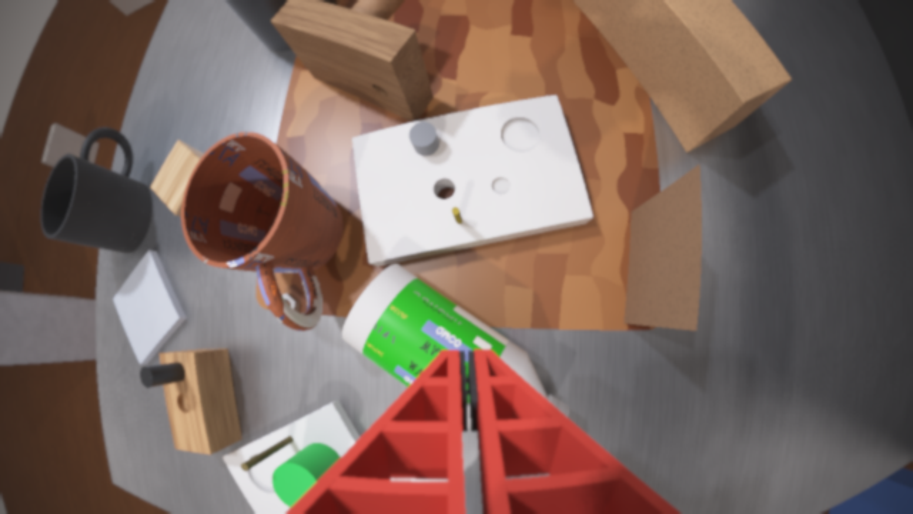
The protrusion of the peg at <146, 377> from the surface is 0.034 m.
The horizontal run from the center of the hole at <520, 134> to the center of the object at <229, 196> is 0.166 m.
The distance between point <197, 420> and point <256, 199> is 0.166 m.
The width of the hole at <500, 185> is 0.012 m.
